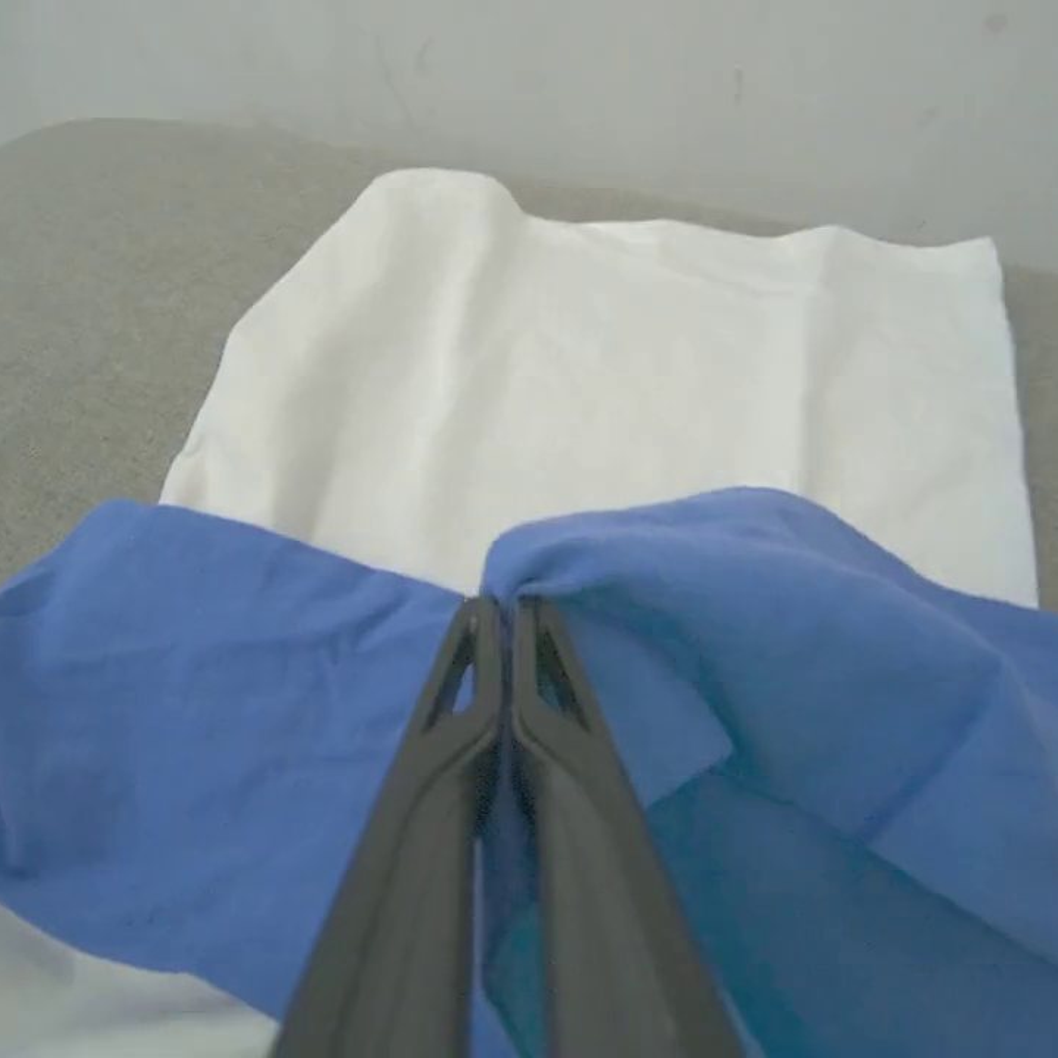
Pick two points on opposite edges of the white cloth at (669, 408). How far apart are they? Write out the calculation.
Real span: about 27.9 cm
Opposite edges: (225, 351), (1021, 454)
Span in the image = sqrt((1021 - 225)^2 + (454 - 351)^2) = 803 px
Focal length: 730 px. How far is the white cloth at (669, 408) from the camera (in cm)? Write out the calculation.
Distance = focal length * real span / span in the image = 730 * 27.9 / 803 = 25.4 cm
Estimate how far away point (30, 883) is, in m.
0.175
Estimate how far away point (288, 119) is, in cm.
62.6
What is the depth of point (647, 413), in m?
0.256
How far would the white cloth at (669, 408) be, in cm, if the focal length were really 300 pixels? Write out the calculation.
Distance = focal length * real span / span in the image = 300 * 27.9 / 803 = 10.4 cm
